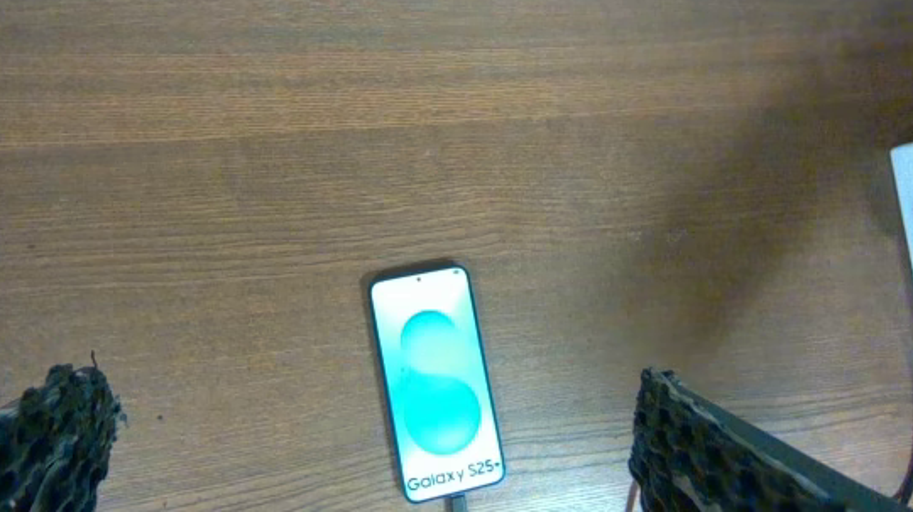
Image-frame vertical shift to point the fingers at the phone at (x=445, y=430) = Down.
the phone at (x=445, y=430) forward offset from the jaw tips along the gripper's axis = 0.212m.
